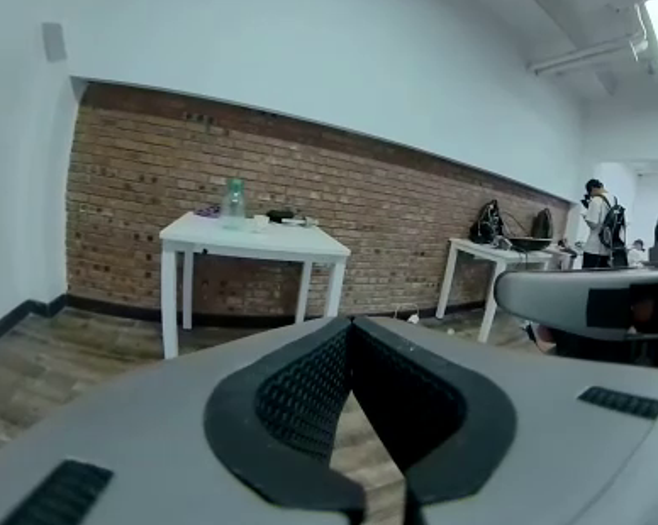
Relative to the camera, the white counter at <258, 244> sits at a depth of 1.03 m.
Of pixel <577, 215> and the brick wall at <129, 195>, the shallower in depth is the brick wall at <129, 195>.
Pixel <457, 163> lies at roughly 1.86 m from the camera.
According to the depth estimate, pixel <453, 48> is 1.45 m from the camera.
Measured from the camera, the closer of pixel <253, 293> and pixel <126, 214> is pixel <126, 214>.
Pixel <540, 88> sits 1.90 m from the camera.
